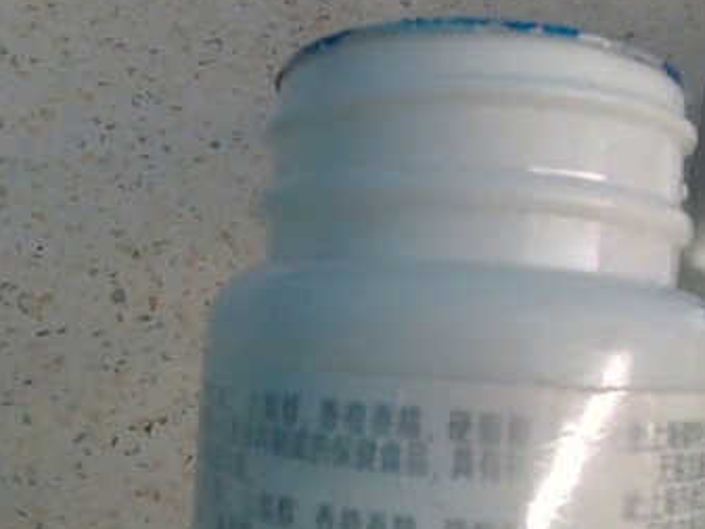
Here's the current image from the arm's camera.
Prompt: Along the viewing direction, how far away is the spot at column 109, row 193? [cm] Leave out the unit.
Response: 25

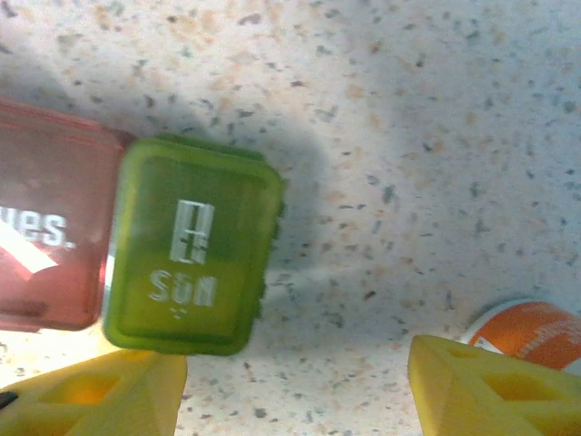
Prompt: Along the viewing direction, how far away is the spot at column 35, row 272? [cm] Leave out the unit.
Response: 6

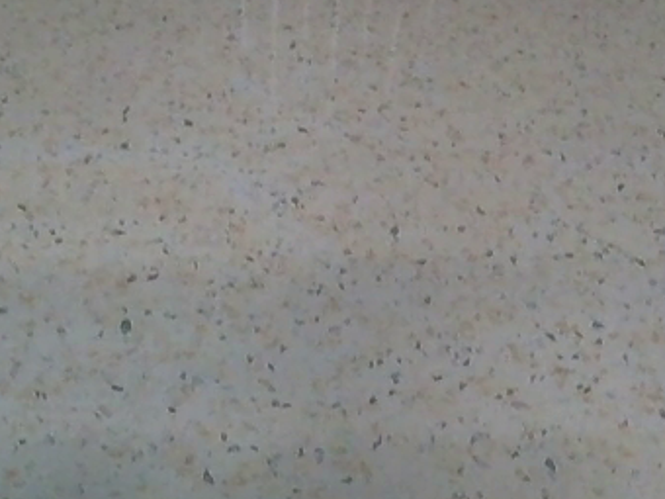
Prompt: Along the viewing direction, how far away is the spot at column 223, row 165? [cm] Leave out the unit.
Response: 28

